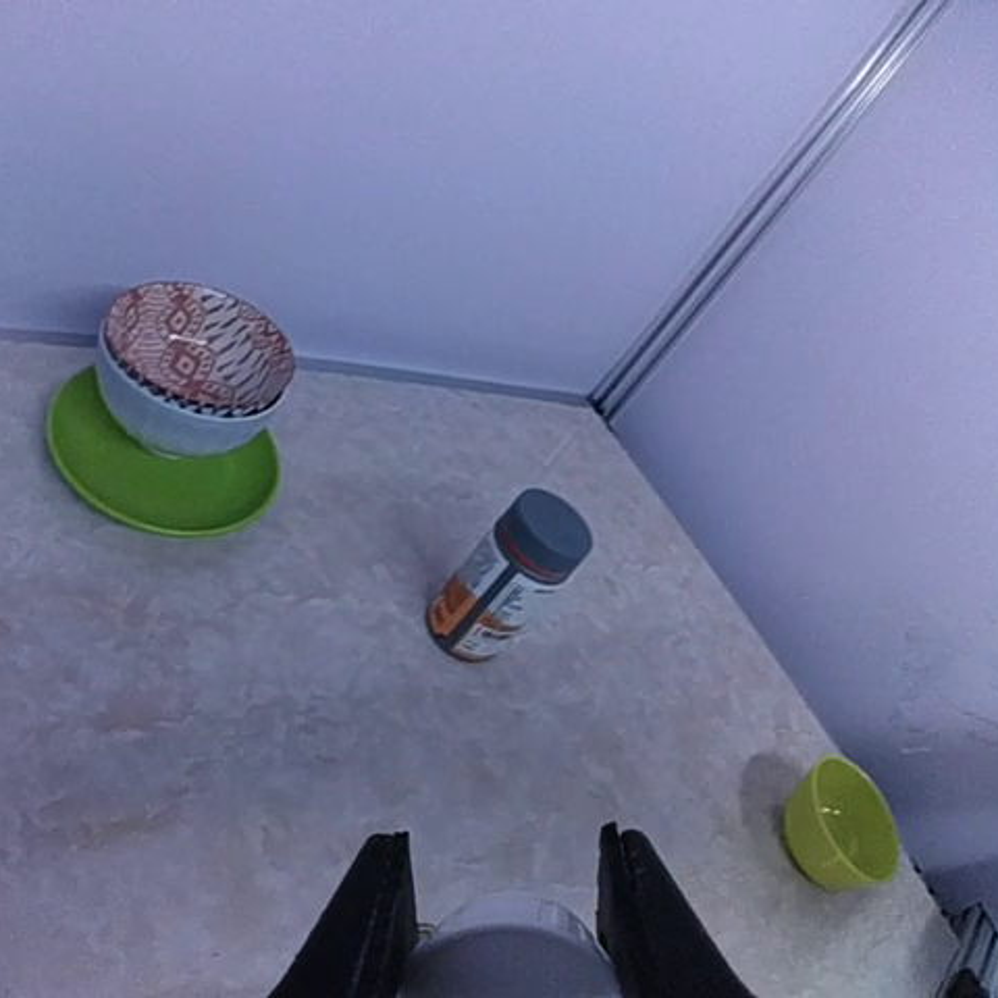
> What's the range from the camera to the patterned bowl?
Close to 44.3 centimetres.
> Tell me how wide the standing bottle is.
Best guess: 4.4 centimetres.
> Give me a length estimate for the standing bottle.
I'd say 11.7 centimetres.
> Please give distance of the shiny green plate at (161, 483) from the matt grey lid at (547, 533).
roughly 22.8 centimetres
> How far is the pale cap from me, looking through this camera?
About 7.3 centimetres.
